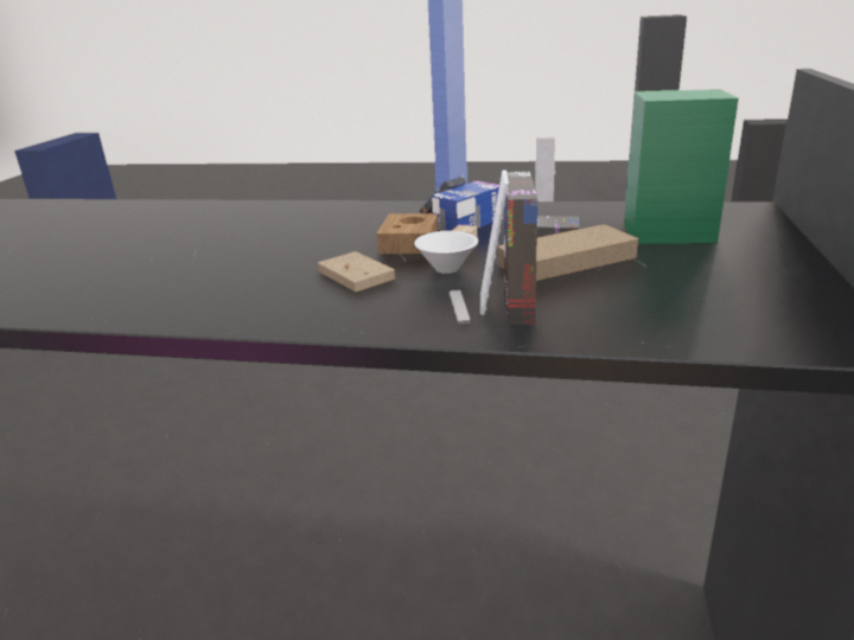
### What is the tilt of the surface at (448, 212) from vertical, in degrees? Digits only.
0

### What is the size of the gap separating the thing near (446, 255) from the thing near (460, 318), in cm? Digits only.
6

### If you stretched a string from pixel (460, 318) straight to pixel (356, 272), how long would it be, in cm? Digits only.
19

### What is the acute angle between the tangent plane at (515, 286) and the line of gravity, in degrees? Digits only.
0

